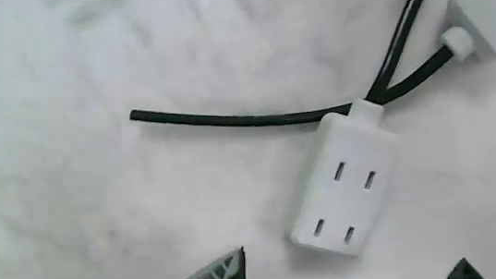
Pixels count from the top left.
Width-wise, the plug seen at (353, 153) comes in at 1.3 in.
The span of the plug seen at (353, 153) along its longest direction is 2.4 in.
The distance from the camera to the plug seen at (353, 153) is 6.3 in.
